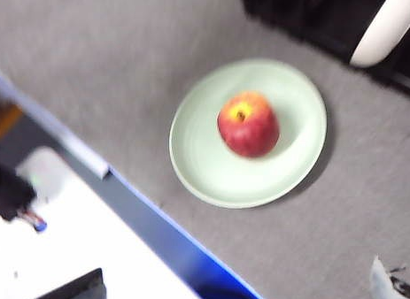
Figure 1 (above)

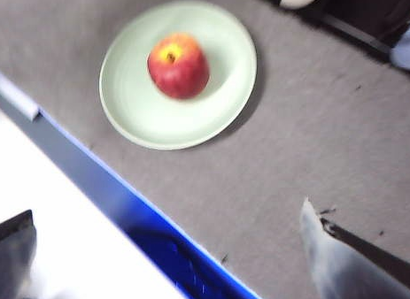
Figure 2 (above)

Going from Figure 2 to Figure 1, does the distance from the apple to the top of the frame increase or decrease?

Increase

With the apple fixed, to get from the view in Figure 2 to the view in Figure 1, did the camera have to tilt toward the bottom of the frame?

No

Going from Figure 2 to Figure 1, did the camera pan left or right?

Left

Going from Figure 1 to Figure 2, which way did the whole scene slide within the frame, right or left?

Left

